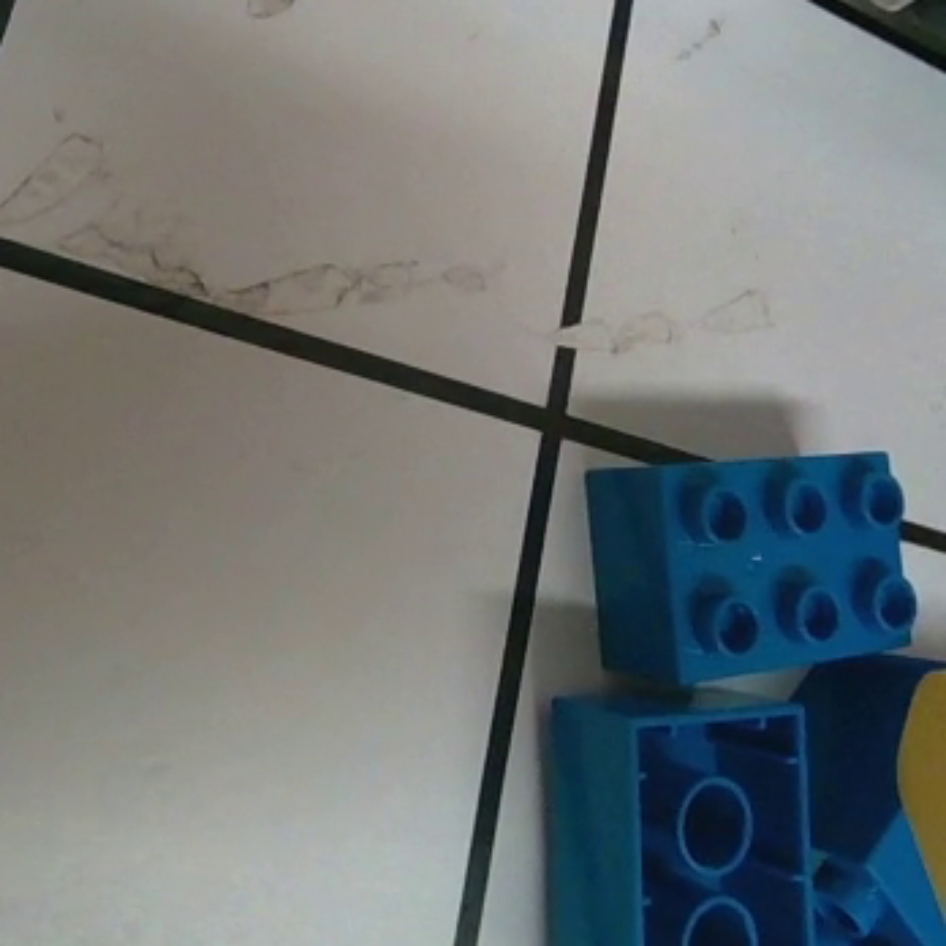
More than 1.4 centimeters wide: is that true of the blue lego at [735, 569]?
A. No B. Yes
B.
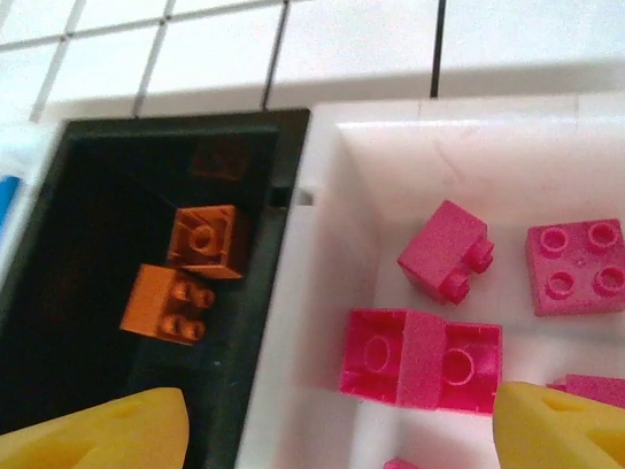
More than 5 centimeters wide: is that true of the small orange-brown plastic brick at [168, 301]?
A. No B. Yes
A.
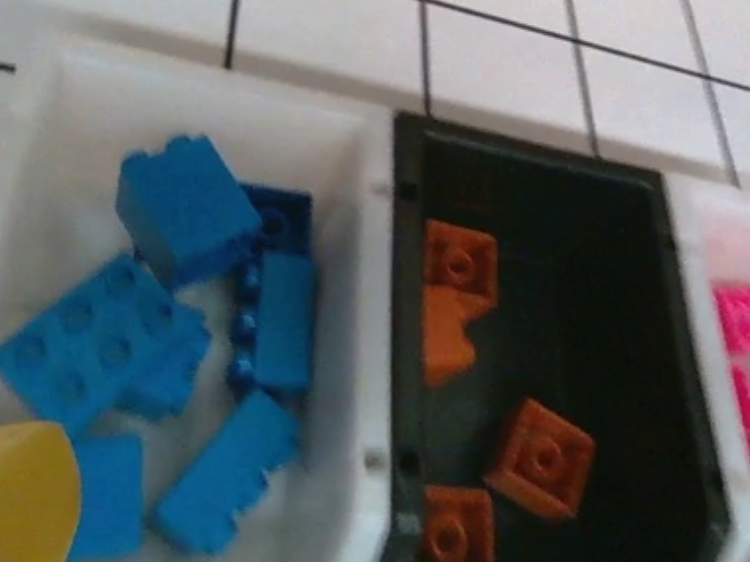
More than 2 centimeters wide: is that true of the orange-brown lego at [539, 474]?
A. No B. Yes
B.
